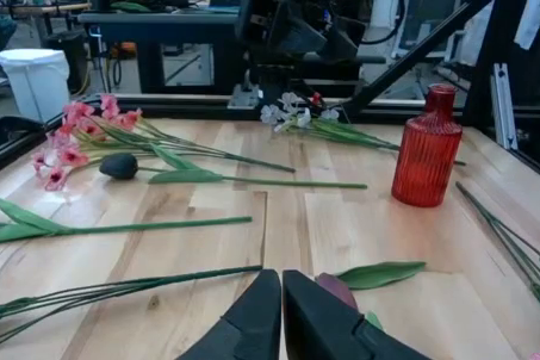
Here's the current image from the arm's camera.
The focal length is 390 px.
In standard image coordinates, is the x value of the green leaf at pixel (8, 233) greater than half the image width? no
Turn the photo upside down with a half-turn. Is the green leaf then to the right or left of the red vase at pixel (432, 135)? right
Suppose the image is cut in two down the middle and only the left piece is saved. Is the red vase in the saved piece? no
In a top-to-bottom list of what's in the photo, would the red vase be placed ahead of the green leaf? yes
